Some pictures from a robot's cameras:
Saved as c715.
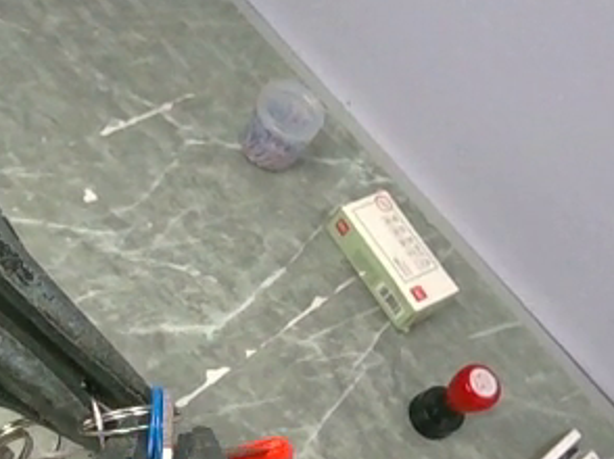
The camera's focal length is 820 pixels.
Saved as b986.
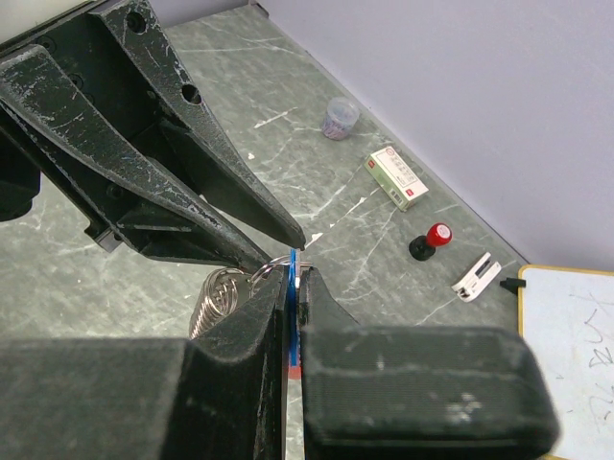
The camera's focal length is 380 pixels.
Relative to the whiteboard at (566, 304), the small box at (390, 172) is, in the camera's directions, 0.275 m to the left, 0.223 m up and 0.059 m forward.
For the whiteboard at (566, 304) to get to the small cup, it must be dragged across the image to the left.
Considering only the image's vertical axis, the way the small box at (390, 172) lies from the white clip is up.
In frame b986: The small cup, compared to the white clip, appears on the left side in the image.
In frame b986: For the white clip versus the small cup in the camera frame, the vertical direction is down.
